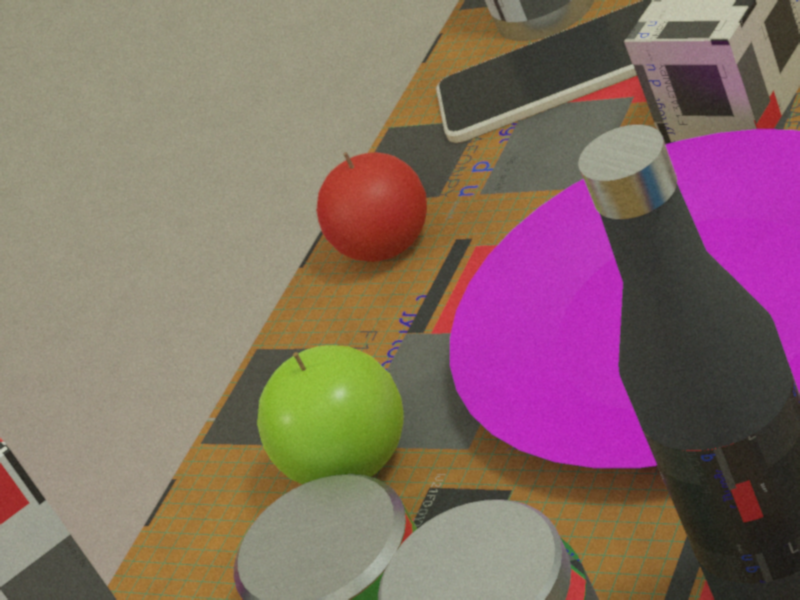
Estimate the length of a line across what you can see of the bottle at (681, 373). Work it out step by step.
True size: about 5.8 cm
Edges: (627, 394), (779, 337)
Apparent size = sqrt((779 - 627)^2 + (394 - 337)^2) = 162 px
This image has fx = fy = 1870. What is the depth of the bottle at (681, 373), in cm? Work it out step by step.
Distance from the camera = focal length * true size / apparent size = 1870 * 5.8 / 162 = 67.0 cm
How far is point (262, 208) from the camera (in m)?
2.850
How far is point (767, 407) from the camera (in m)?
0.675
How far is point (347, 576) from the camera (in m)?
0.821
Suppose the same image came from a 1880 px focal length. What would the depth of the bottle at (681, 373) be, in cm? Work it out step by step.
Distance from the camera = focal length * true size / apparent size = 1880 * 5.8 / 162 = 67.3 cm
